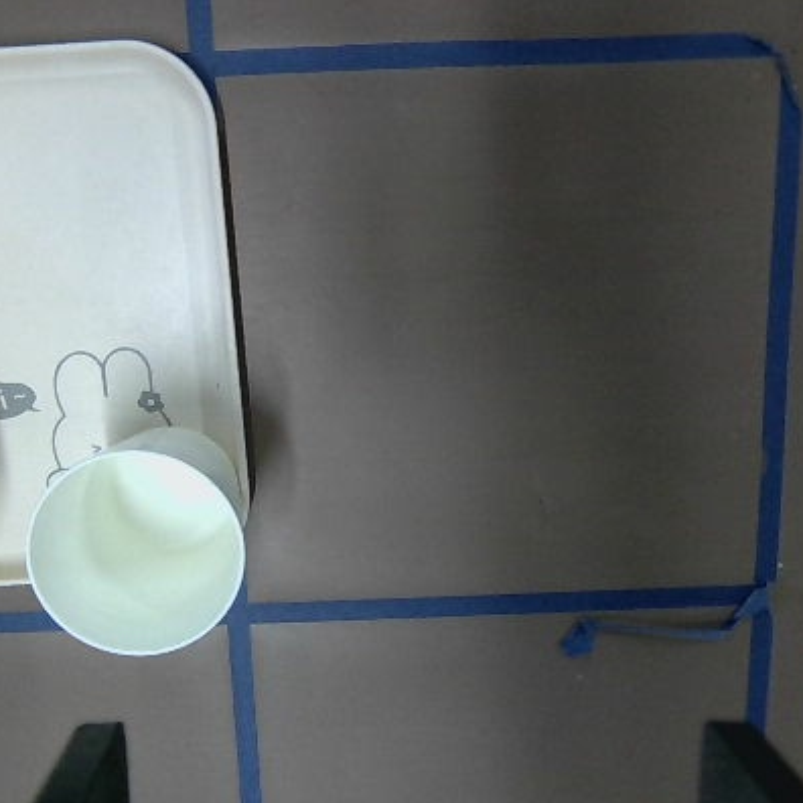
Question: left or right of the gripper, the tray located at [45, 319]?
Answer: left

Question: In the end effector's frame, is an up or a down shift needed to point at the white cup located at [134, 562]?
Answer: down

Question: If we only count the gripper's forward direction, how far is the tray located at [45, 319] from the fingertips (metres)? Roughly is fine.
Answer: 0.25 m

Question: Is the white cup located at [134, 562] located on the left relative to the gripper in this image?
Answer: yes

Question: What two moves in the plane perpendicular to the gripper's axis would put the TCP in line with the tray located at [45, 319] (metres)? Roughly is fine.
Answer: 0.14 m left, 0.07 m up

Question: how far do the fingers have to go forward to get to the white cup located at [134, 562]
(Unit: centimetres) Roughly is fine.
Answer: 23 cm

